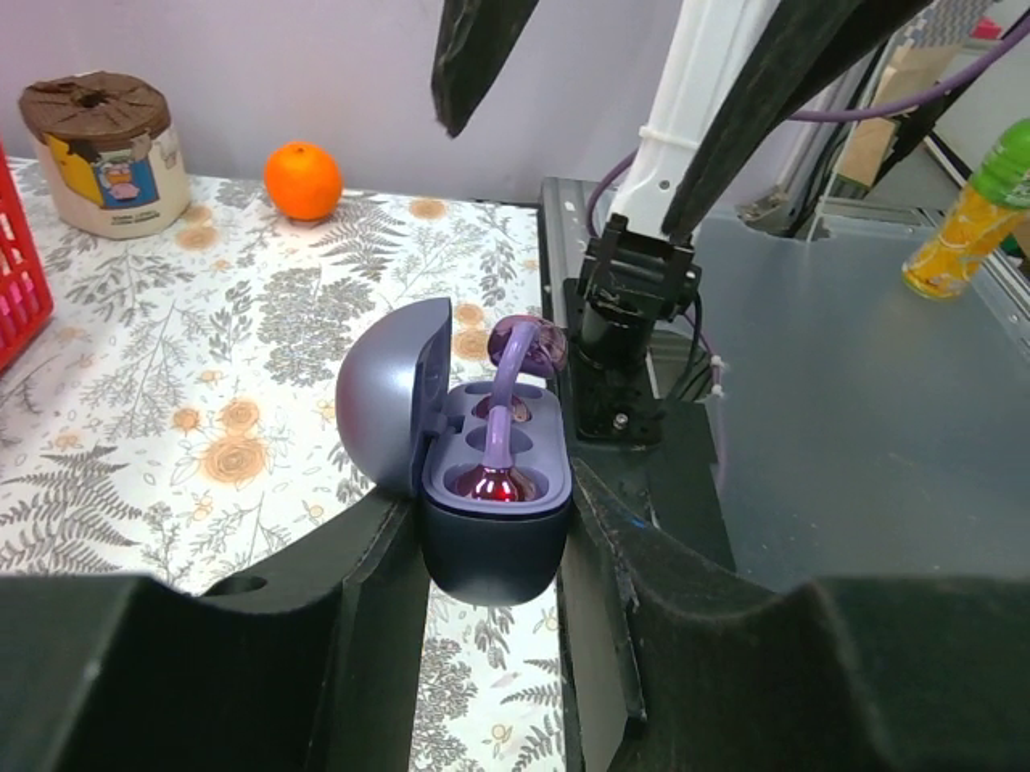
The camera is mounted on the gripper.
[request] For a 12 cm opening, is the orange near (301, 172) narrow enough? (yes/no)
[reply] Yes.
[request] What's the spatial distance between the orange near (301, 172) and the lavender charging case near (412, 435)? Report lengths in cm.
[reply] Approx. 58.8 cm.
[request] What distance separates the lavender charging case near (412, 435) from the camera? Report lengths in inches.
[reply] Approx. 4.1 in.
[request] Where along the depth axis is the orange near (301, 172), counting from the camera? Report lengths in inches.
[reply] Approx. 24.3 in.
